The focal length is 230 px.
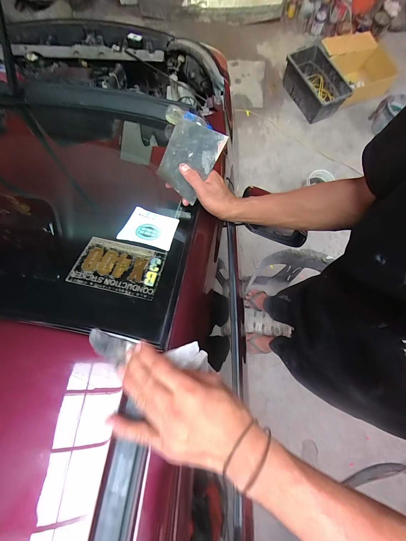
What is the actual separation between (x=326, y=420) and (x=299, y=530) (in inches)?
69.68

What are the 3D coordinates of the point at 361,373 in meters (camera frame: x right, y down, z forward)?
(0.197, 0.128, 0.292)

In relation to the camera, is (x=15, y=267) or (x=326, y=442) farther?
(x=326, y=442)

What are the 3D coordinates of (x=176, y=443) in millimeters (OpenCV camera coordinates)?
(-27, 177, 241)

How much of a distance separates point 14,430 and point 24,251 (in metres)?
0.650

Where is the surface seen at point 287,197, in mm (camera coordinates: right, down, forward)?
(153, -132, 427)

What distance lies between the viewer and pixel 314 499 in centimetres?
21.6

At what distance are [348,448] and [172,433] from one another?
185.8 centimetres

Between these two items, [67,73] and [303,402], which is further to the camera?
[303,402]

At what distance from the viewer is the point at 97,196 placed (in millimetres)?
774

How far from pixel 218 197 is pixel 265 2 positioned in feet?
5.150

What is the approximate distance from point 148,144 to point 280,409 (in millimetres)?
2037

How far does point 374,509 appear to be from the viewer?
0.701ft

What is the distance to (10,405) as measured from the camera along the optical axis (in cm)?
27.4

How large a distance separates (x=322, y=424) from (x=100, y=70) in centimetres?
243.2

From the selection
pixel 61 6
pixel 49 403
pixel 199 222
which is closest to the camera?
pixel 49 403

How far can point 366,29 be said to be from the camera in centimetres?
139.0

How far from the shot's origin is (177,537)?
27.7 cm

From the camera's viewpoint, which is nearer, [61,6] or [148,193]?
[148,193]

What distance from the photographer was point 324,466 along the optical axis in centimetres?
148.6

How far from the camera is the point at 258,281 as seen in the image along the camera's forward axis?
1.344 m

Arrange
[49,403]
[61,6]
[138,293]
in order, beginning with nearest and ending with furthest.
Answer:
[49,403] < [138,293] < [61,6]

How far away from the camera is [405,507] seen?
1.479m
